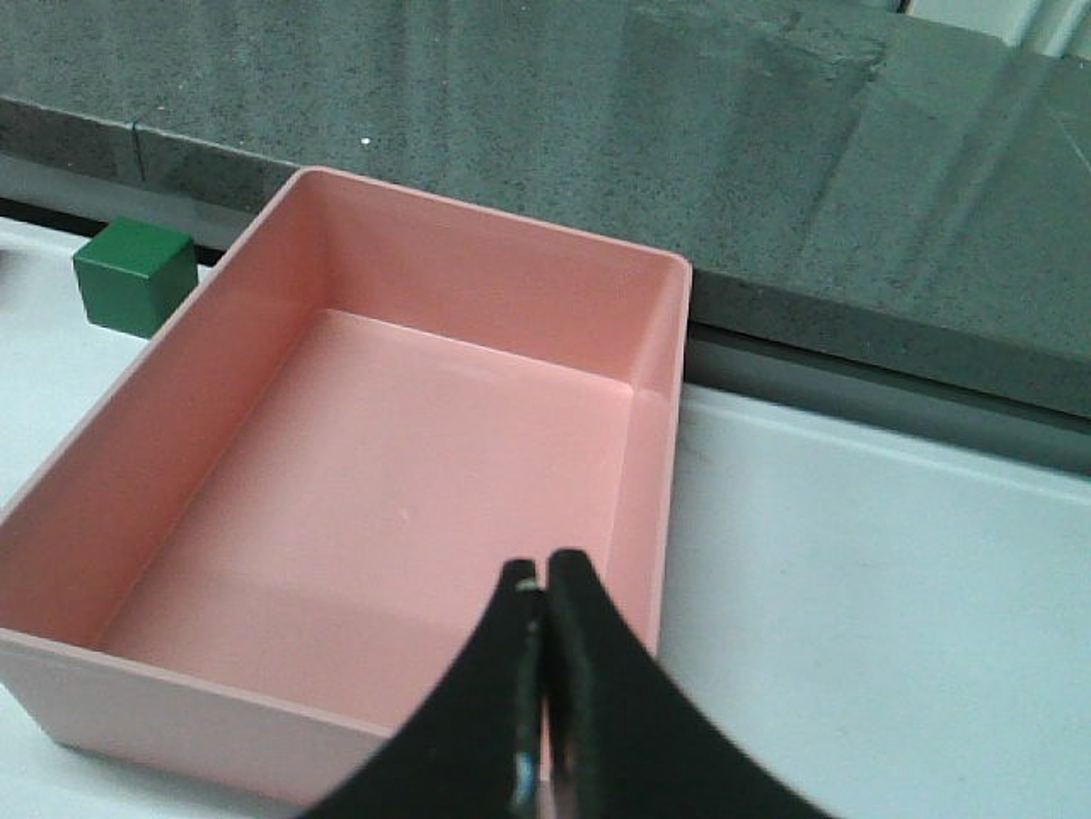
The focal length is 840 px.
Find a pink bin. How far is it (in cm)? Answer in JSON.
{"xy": [415, 391], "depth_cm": 51.6}
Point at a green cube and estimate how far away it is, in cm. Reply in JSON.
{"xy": [138, 268], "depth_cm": 49.3}
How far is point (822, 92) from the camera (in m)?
0.75
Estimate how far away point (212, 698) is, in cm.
27.2
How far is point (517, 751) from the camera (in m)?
0.07
